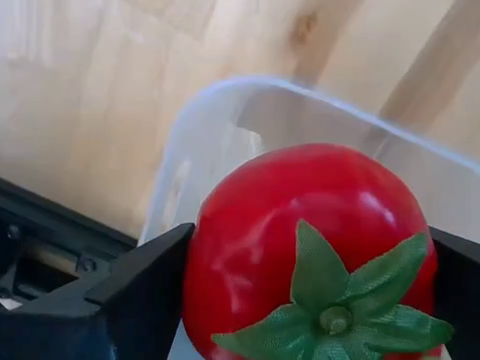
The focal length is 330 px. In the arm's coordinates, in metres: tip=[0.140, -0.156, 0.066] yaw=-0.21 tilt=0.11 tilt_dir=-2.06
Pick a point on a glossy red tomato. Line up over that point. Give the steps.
Glossy red tomato: at (309, 254)
Spot straight below the gripper: (289, 156)
Offset right in the picture ~ 0.000 m
Offset up in the picture ~ 0.023 m, after correcting for the viewing angle (in raw pixels, the point is below the landing spot)
Picture right, in the arm's axes = (cos(yaw), sin(yaw)) = (cos(-0.21), sin(-0.21)) = (0.978, -0.208)
Picture up, in the arm's axes = (-sin(yaw), cos(yaw)) = (0.208, 0.978)
Move = offset right * picture right + offset up * picture up = 0.000 * (0.978, -0.208) + 0.023 * (0.208, 0.978) = (0.005, 0.022) m
Goal = tip + move = (0.140, -0.156) + (0.005, 0.022) = (0.145, -0.134) m
Length of the move = sqrt(0.005**2 + 0.022**2) = 0.023 m
Already lined up (within 0.02 m)? 0.023 >= 0.02, so no
